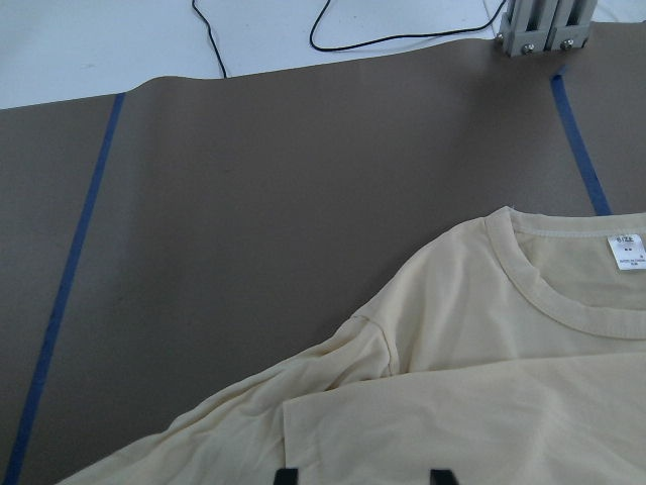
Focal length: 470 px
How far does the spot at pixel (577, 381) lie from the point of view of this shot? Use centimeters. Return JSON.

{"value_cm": 27.0}

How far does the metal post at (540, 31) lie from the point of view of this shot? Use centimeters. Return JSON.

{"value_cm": 38.5}

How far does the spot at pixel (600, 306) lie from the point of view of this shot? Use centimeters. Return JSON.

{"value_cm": 29.0}

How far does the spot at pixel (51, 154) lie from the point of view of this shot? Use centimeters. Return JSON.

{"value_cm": 44.1}

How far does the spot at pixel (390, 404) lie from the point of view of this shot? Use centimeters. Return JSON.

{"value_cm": 27.9}

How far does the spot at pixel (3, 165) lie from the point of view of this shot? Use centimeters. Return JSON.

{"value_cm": 44.5}

